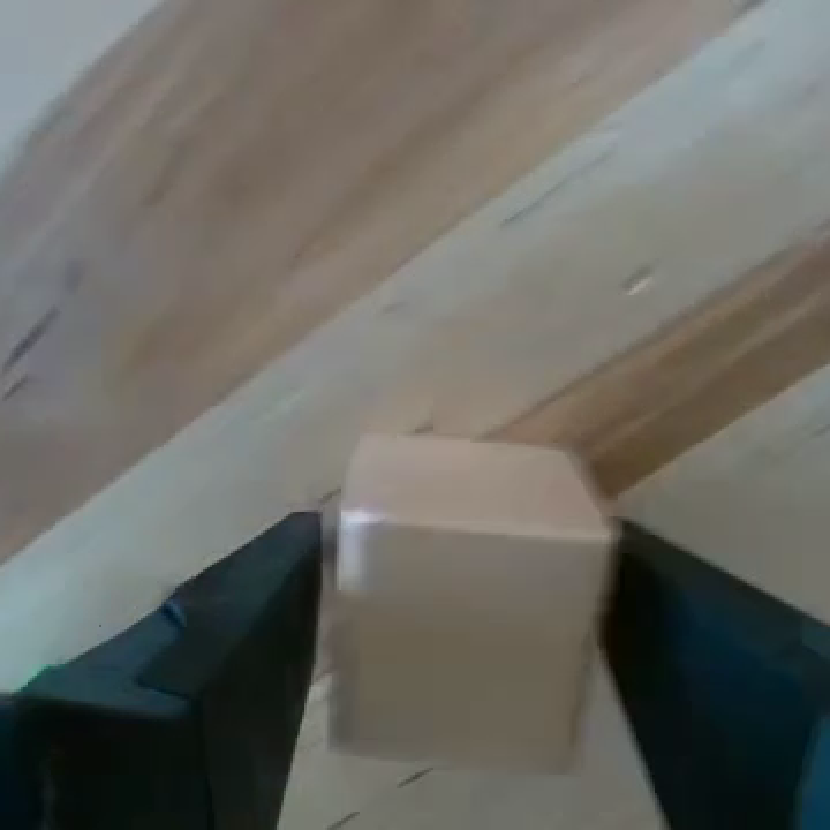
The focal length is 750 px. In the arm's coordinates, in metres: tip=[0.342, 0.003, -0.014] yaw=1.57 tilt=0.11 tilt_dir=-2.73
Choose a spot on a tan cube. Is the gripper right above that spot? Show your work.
Tan cube: pixel (471, 598)
Going straight down, the gripper lands at: (470, 551)
Error right in the image ≈ -0.001 m
Error up in the image ≈ 0.006 m (measured parallel to the ground, though from here the point appears below the landing spot)
Image right, in the arm's axes = (cos(yaw), sin(yaw)) = (cos(1.57), sin(1.57)) = (0.001, 1.000)
Image up, in the arm's axes = (-sin(yaw), cos(yaw)) = (-1.000, 0.001)
Move = error right × image right + error up × image up = -0.001 × (0.001, 1.000) + 0.006 × (-1.000, 0.001) = (-0.006, -0.001) m
New position = tip + move = (0.342, 0.003) + (-0.006, -0.001) = (0.336, 0.002) m
Length of the move = √((-0.006)² + (-0.001)²) = 0.006 m
Lined up (within 0.02 m)? 0.006 < 0.02, so yes
